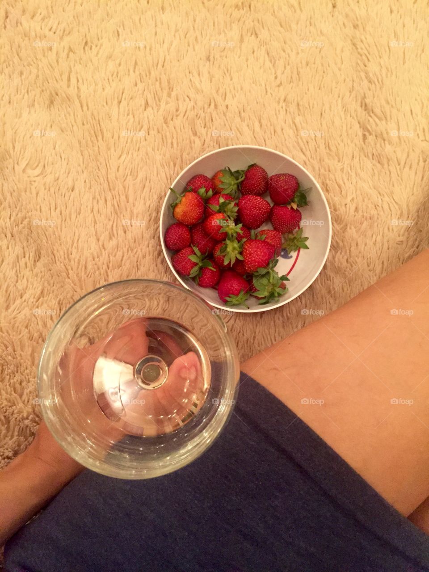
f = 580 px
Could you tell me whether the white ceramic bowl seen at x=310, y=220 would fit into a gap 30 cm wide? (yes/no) Yes
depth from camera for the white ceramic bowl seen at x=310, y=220 52.2 cm
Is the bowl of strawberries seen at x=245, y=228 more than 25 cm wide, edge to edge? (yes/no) No
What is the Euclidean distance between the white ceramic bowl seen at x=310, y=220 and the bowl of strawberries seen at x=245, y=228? 6.2 cm
